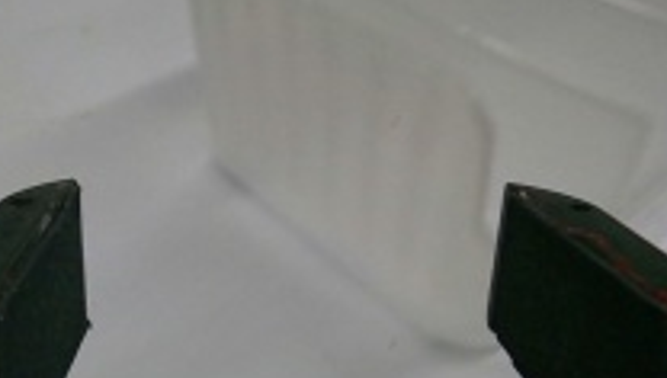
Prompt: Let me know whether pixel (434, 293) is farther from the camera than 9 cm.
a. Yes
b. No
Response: a

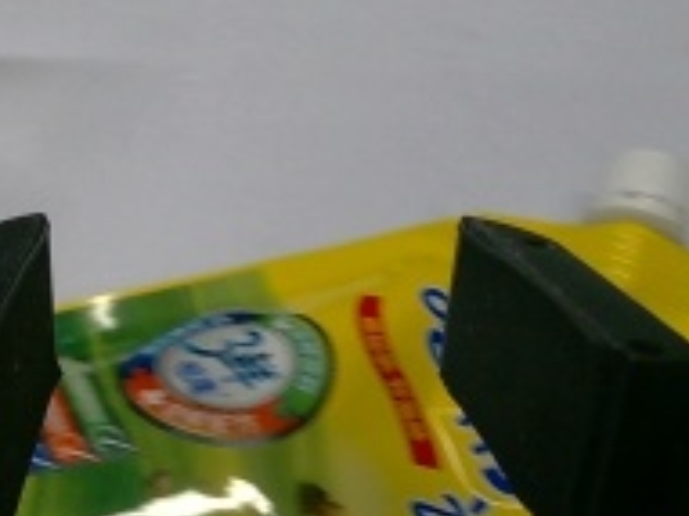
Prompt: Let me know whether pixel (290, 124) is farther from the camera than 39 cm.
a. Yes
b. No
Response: b

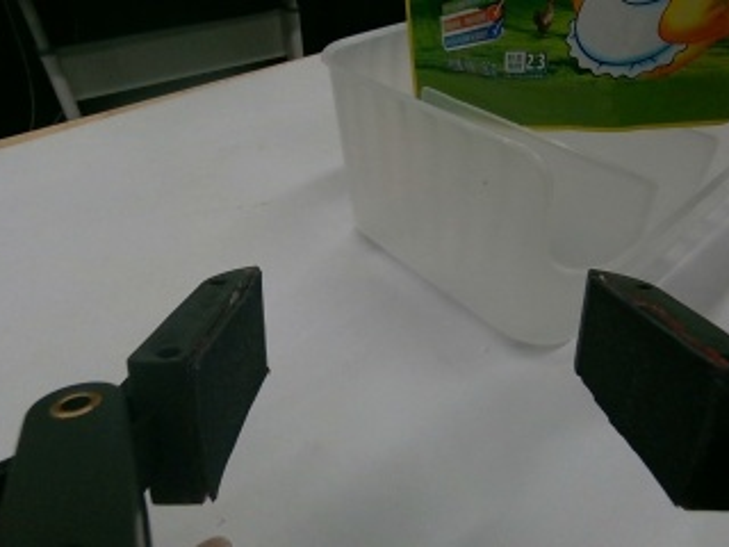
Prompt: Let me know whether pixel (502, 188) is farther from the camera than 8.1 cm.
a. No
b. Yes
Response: b

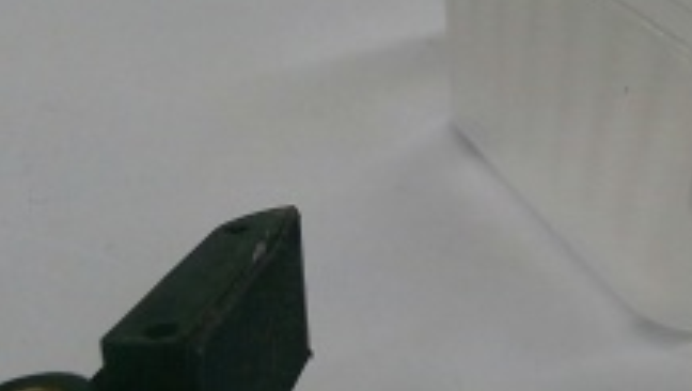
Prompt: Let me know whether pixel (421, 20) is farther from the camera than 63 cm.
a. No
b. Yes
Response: a

